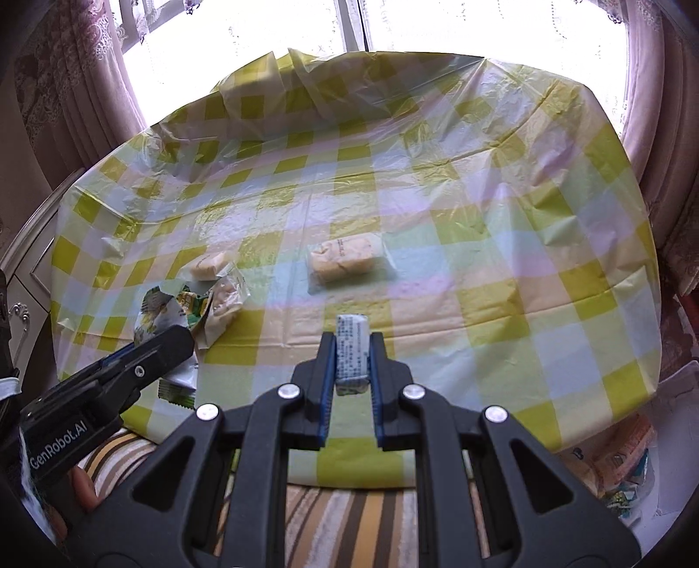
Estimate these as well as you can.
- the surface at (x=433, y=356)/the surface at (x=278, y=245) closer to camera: surface at (x=433, y=356)
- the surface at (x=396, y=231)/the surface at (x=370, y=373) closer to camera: surface at (x=370, y=373)
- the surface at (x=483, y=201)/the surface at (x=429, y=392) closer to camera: surface at (x=429, y=392)
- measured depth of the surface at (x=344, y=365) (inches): 4
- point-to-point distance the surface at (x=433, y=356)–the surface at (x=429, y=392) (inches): 4
